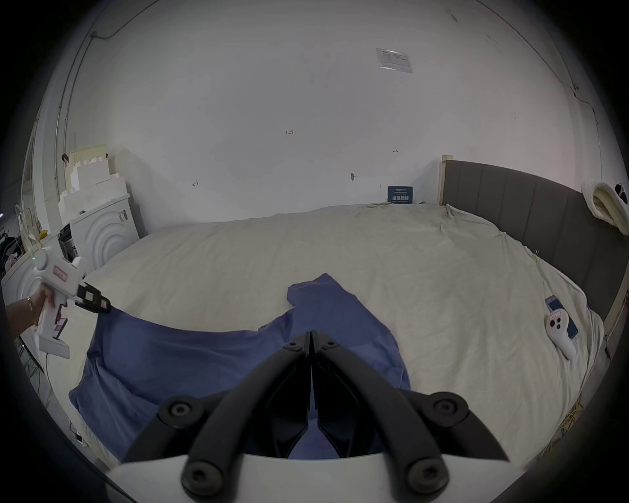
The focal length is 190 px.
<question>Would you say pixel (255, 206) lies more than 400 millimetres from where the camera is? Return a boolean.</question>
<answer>True</answer>
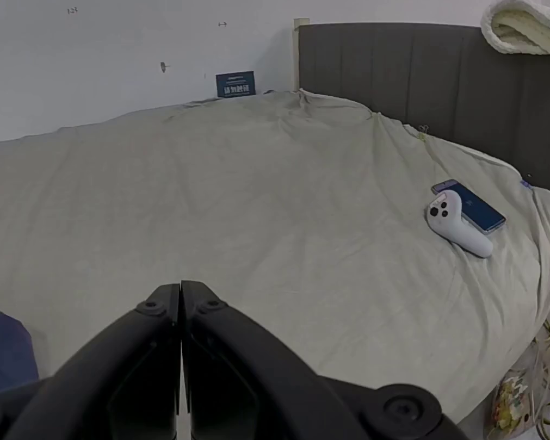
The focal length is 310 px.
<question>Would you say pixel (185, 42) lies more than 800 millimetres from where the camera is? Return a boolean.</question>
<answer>True</answer>
